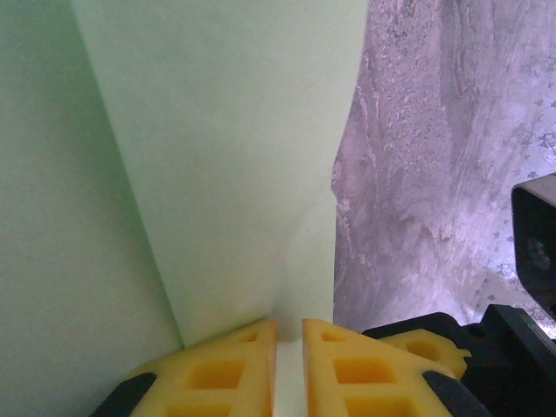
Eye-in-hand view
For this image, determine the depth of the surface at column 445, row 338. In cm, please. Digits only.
12.4
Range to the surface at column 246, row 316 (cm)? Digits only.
8.8
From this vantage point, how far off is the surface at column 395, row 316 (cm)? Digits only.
19.7
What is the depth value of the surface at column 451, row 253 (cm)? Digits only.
27.3
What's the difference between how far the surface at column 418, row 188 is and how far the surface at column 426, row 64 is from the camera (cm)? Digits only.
3.3
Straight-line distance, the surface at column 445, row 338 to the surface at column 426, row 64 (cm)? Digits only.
10.4
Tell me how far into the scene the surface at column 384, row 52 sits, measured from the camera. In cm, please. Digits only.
10.4
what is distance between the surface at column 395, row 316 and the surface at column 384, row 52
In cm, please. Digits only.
14.9
